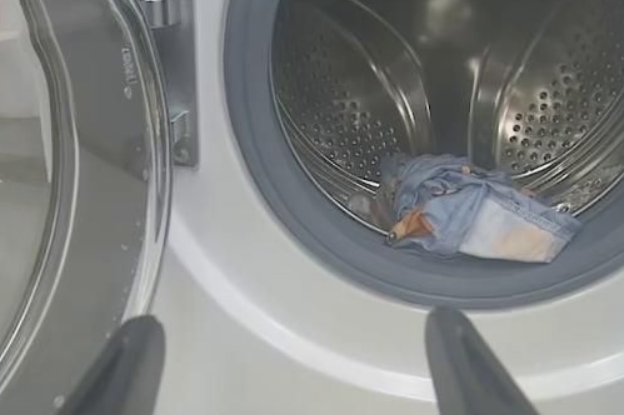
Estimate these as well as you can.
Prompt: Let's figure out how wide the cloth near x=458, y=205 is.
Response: 0.066 m

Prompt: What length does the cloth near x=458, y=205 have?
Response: 0.143 m

